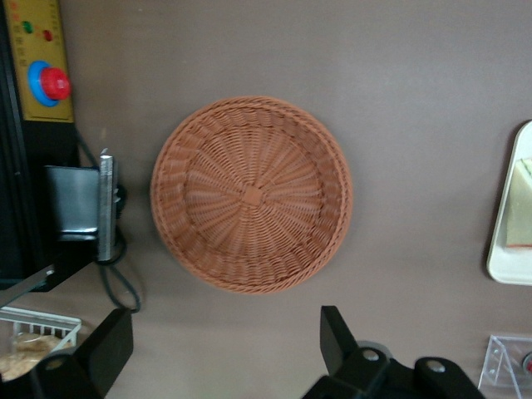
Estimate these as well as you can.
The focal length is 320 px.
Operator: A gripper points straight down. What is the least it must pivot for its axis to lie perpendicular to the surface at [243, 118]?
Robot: 57°.
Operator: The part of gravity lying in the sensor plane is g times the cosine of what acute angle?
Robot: 78°.
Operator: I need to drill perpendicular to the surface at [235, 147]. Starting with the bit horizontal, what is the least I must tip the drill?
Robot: 88°.
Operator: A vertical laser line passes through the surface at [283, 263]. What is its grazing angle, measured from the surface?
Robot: 45°.
